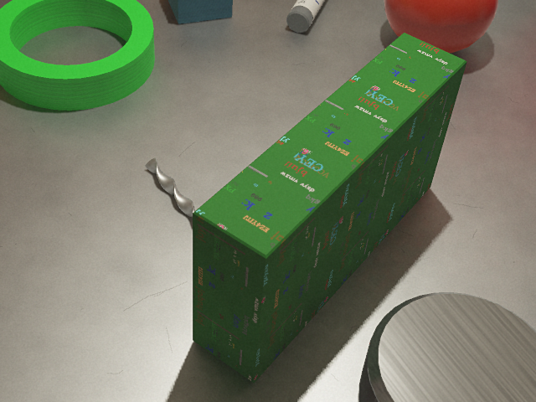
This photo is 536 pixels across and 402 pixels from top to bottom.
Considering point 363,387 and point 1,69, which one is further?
point 1,69

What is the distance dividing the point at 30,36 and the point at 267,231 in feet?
0.987

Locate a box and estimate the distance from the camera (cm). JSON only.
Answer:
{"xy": [318, 203], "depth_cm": 33.9}

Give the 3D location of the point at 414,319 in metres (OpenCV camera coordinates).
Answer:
(0.066, 0.053, 0.371)

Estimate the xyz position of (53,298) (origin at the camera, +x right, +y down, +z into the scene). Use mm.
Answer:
(-106, 48, 409)

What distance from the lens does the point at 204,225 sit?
0.332 metres

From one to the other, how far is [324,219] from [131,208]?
0.464 feet

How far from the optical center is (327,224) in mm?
359

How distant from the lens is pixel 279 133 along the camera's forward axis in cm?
50.5

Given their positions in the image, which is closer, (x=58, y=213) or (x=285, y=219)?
(x=285, y=219)

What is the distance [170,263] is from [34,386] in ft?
0.304

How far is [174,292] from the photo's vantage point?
1.366ft

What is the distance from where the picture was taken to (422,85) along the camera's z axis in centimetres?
39.9

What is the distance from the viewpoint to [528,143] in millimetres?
513

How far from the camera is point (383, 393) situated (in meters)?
0.346

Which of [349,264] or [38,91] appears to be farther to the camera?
[38,91]

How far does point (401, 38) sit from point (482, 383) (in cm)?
17.7

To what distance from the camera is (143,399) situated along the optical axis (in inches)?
14.71
